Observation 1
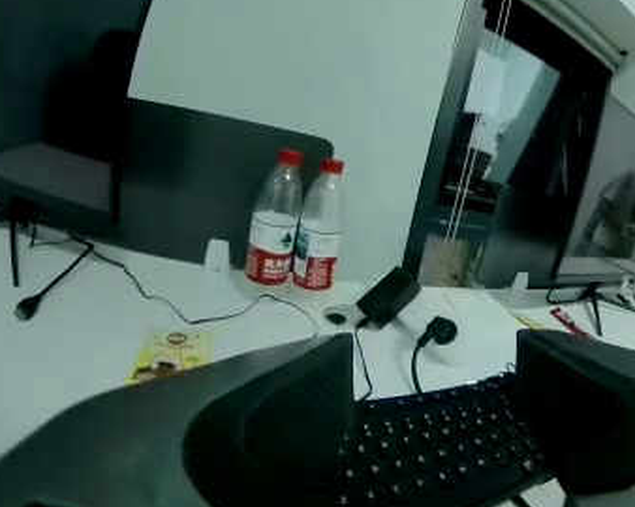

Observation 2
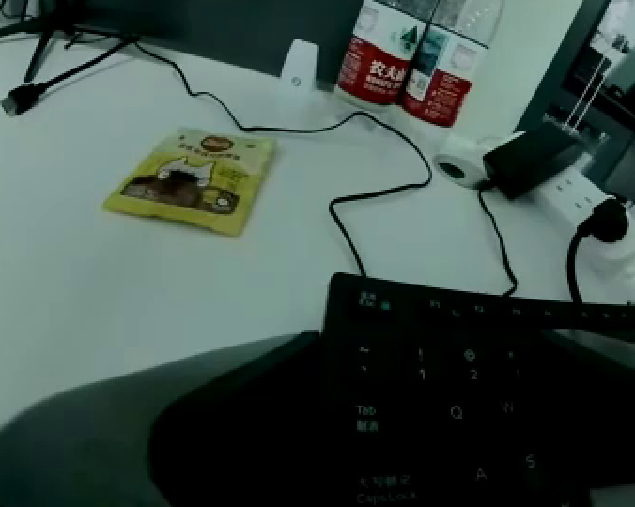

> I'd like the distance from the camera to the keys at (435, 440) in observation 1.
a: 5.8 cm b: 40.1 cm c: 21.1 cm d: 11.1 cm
c
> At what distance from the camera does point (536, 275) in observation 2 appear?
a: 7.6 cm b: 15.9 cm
b
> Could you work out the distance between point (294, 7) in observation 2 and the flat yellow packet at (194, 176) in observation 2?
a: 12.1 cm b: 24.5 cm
b
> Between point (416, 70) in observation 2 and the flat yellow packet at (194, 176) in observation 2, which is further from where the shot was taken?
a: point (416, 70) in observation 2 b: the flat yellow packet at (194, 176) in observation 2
a
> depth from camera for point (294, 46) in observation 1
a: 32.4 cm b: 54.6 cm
b
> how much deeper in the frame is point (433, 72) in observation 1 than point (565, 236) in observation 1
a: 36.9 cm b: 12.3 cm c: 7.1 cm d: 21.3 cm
d
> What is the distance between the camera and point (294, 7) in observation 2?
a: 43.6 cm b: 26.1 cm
b
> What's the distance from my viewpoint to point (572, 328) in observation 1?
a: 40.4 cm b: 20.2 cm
a
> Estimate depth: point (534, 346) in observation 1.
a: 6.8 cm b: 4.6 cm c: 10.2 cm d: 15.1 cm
a
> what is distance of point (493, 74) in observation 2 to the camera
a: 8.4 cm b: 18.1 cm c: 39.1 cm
c
